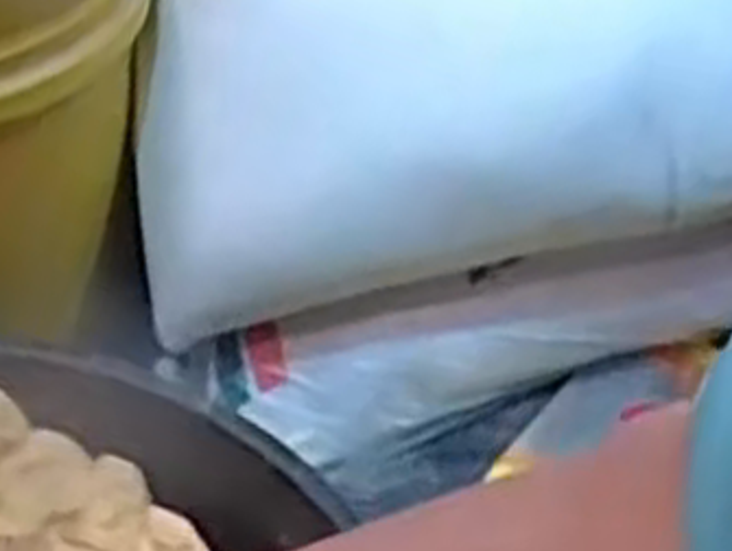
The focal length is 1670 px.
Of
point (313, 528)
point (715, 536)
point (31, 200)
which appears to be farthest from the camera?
point (31, 200)

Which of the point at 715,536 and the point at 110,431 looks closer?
the point at 715,536

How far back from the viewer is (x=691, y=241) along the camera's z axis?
1047 mm

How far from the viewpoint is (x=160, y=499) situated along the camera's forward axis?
983 mm

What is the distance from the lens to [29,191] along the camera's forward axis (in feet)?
3.298

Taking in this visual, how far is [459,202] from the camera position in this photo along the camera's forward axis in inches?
39.59

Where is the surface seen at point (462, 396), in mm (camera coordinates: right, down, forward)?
(65, 82, 1131)

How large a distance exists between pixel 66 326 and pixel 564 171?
34.7 cm

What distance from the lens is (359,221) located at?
1.017 metres

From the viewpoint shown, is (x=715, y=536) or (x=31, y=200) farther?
(x=31, y=200)

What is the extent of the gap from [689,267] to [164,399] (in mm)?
351

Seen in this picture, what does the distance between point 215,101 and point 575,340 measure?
0.936ft

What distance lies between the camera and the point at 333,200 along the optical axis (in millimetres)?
1009

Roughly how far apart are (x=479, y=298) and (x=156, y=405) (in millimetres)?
234

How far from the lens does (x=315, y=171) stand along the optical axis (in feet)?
3.300

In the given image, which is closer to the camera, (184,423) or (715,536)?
(715,536)

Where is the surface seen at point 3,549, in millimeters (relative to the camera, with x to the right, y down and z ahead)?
(-201, 152, 944)

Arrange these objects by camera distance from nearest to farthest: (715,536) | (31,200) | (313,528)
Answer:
(715,536)
(313,528)
(31,200)

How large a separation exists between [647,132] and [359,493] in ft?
1.041

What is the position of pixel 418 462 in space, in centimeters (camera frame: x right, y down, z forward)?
(3.5, 12.3, 110.3)

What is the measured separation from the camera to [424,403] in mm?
1123

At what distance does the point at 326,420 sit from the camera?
109.3cm

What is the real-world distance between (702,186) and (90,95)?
366 millimetres
